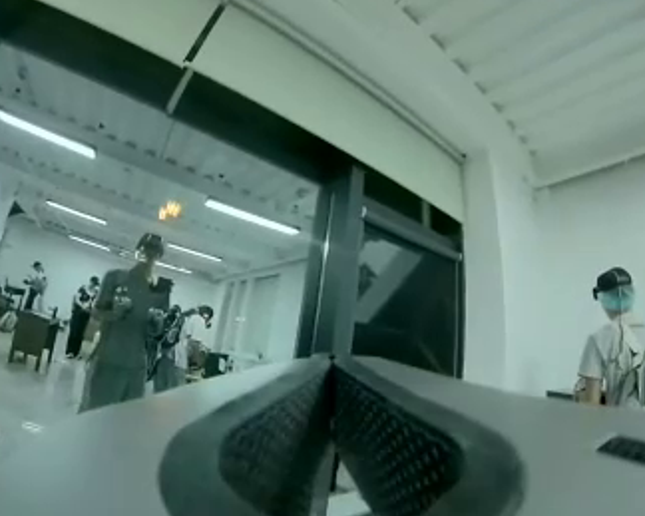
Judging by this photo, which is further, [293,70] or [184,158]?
[184,158]

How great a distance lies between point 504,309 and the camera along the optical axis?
1423mm

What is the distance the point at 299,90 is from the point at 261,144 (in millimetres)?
302

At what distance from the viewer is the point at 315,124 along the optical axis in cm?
108.9

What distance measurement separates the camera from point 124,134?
2.499 metres

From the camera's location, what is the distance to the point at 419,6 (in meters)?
1.119

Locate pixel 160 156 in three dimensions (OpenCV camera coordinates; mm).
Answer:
(-1747, -1046, 2832)

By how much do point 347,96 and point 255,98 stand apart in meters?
0.490

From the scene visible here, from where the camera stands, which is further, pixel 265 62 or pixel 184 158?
pixel 184 158

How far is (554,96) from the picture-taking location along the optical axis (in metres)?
1.447

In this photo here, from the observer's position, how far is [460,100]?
1.446 m

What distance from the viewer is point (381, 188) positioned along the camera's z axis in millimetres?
1419

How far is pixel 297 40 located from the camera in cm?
108.0

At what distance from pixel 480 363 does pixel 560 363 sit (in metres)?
0.946

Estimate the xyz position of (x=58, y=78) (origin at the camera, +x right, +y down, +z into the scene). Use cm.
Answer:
(-226.1, -142.7, 173.6)

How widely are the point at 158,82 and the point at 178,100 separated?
112mm

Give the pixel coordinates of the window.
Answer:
[66, 273]

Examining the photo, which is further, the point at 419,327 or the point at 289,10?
the point at 419,327
